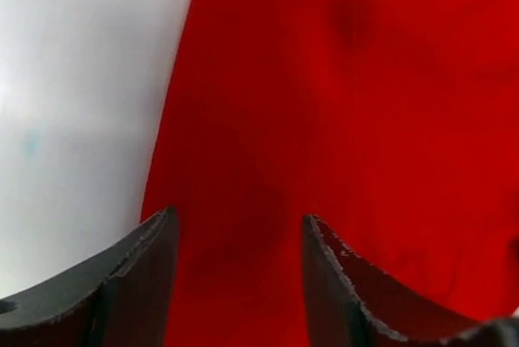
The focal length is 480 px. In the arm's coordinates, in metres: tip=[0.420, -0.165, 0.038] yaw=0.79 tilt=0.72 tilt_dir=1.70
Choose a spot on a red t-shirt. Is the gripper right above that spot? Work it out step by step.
Red t-shirt: pixel (382, 52)
Going straight down, the gripper lands at: (212, 198)
Error right in the picture ≈ 0.067 m
Error up in the picture ≈ 0.048 m
Picture right, in the arm's axes = (cos(yaw), sin(yaw)) = (cos(0.79), sin(0.79)) = (0.704, 0.710)
Picture up, in the arm's axes = (-sin(yaw), cos(yaw)) = (-0.710, 0.704)
Move = error right · picture right + error up · picture up = 0.067 · (0.704, 0.710) + 0.048 · (-0.710, 0.704) = (0.013, 0.081) m
New position = tip + move = (0.420, -0.165) + (0.013, 0.081) = (0.433, -0.084) m
Length of the move = √(0.013² + 0.081²) = 0.082 m
Lined up (within 0.02 m)? 0.082 ≥ 0.02, so no
